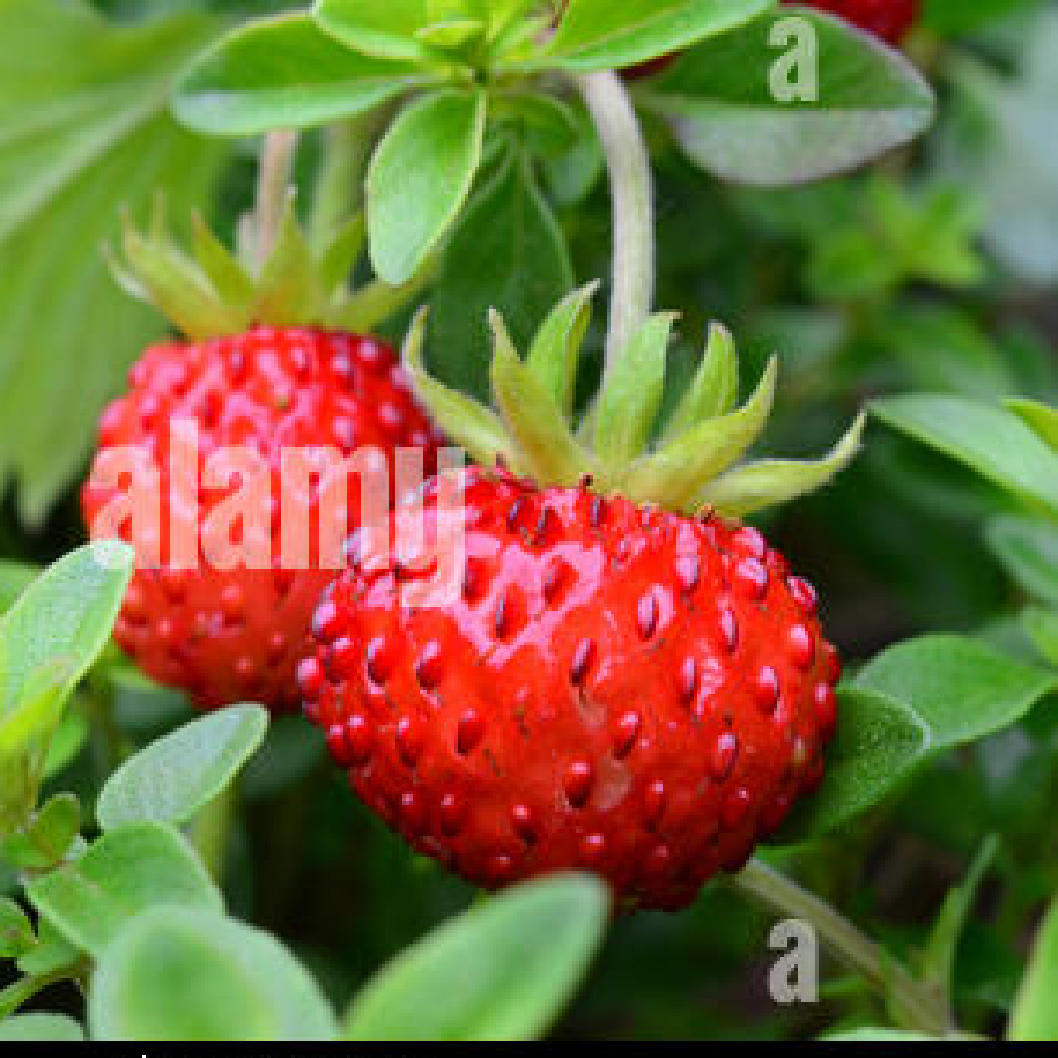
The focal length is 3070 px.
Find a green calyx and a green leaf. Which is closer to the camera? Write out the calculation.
Green calyx: at (626, 421), depth ≈ 9.0 cm
Green leaf: at (490, 969), depth ≈ 6.8 cm
Comparison: 6.8 < 9.0
Answer: green leaf
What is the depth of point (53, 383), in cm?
12.4
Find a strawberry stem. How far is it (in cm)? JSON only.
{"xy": [626, 206], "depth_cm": 9.3}
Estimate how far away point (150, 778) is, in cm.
8.4
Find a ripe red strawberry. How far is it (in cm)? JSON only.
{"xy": [584, 633], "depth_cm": 8.7}
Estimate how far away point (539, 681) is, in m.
0.087
